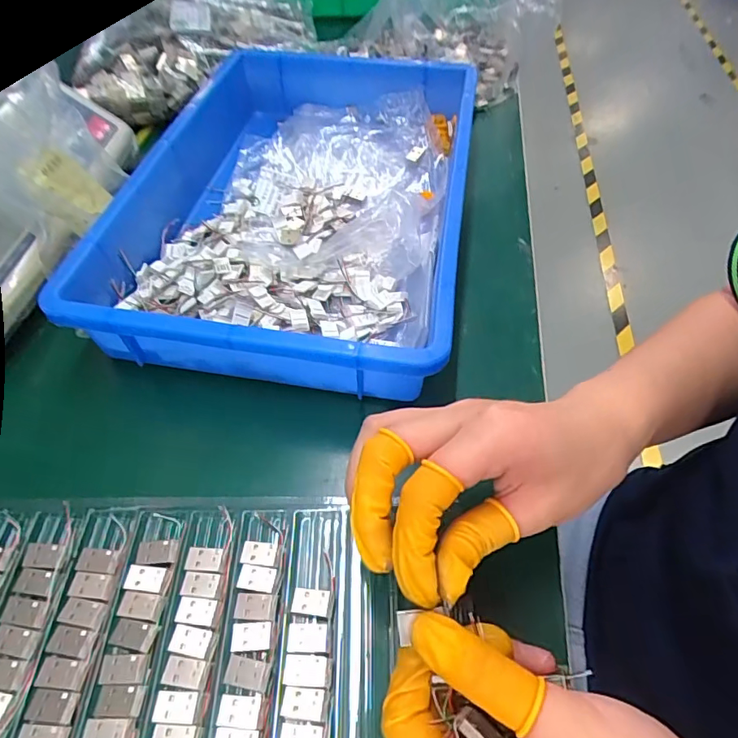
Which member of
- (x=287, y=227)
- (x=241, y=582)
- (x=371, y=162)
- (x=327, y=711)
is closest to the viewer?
(x=327, y=711)

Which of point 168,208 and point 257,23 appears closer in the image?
point 168,208

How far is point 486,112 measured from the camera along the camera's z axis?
544mm

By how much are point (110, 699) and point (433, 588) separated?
6.17 inches

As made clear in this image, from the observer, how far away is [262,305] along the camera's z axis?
1.141ft

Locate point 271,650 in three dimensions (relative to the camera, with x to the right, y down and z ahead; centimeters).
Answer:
(-4.6, 13.2, 23.3)

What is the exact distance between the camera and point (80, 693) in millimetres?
223

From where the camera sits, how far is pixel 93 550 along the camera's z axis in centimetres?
26.1

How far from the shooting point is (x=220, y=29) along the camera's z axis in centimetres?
53.4

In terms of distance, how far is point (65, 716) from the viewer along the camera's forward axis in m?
0.217

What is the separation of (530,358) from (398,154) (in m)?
0.247

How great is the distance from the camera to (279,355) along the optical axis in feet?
0.924

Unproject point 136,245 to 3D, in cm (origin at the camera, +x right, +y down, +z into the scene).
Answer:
(-17.7, -9.4, 37.7)

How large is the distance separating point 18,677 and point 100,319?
179 mm

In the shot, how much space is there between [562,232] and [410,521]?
1683 mm

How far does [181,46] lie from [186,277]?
0.304 metres

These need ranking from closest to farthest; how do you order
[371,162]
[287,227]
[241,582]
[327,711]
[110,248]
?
1. [327,711]
2. [241,582]
3. [110,248]
4. [287,227]
5. [371,162]

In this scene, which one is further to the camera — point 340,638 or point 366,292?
point 366,292

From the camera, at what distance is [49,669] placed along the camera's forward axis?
0.228 m

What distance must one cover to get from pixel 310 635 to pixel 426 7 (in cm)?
51.5

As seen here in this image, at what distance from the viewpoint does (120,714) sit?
21.7cm

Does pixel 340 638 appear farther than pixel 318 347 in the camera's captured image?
No

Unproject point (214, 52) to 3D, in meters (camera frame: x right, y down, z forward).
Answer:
(-0.161, -0.330, 0.516)
